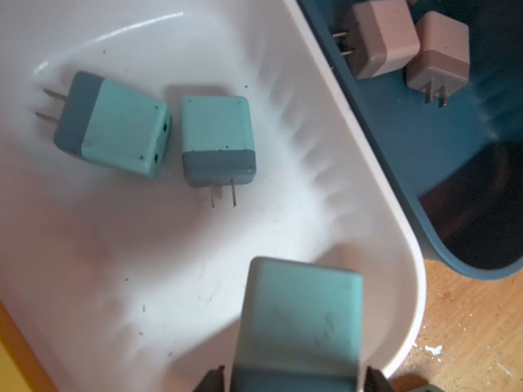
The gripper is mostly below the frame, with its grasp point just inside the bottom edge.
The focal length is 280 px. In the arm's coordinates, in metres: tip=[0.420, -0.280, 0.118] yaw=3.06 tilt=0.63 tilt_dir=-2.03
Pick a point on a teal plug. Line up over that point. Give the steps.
Teal plug: at (113, 122)
Where the gripper would land: (291, 382)
Error right in the picture ≈ -0.080 m
Error up in the picture ≈ 0.107 m
Picture right, in the arm's axes = (cos(yaw), sin(yaw)) = (cos(3.06), sin(3.06)) = (-0.997, 0.082)
Picture up, in the arm's axes = (-sin(yaw), cos(yaw)) = (-0.082, -0.997)
Move = error right × picture right + error up × picture up = -0.080 × (-0.997, 0.082) + 0.107 × (-0.082, -0.997) = (0.071, -0.113) m
Goal = tip + move = (0.420, -0.280) + (0.071, -0.113) = (0.491, -0.393) m
Distance to move = √(0.071² + (-0.113)²) = 0.133 m
Lined up already (within 0.02 m)? 0.133 ≥ 0.02, so no
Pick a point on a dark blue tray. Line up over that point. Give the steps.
Dark blue tray: at (492, 164)
Where the gripper would land: (291, 382)
Error right in the picture ≈ 0.206 m
Error up in the picture ≈ 0.116 m
Picture right, in the arm's axes = (cos(yaw), sin(yaw)) = (cos(3.06), sin(3.06)) = (-0.997, 0.082)
Picture up, in the arm's axes = (-sin(yaw), cos(yaw)) = (-0.082, -0.997)
Move = error right × picture right + error up × picture up = 0.206 × (-0.997, 0.082) + 0.116 × (-0.082, -0.997) = (-0.215, -0.099) m
Goal = tip + move = (0.420, -0.280) + (-0.215, -0.099) = (0.205, -0.379) m
Distance to move = √((-0.215)² + (-0.099)²) = 0.237 m
Lined up already (within 0.02 m)? 0.237 ≥ 0.02, so no
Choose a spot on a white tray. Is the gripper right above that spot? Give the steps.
White tray: at (91, 244)
Where the gripper would land: (291, 382)
Error right in the picture ≈ -0.096 m
Error up in the picture ≈ 0.047 m
Picture right, in the arm's axes = (cos(yaw), sin(yaw)) = (cos(3.06), sin(3.06)) = (-0.997, 0.082)
Picture up, in the arm's axes = (-sin(yaw), cos(yaw)) = (-0.082, -0.997)
Move = error right × picture right + error up × picture up = -0.096 × (-0.997, 0.082) + 0.047 × (-0.082, -0.997) = (0.092, -0.055) m
Goal = tip + move = (0.420, -0.280) + (0.092, -0.055) = (0.512, -0.335) m
Distance to move = √(0.092² + (-0.055)²) = 0.107 m
Lined up (within 0.02 m)? 0.107 ≥ 0.02, so no
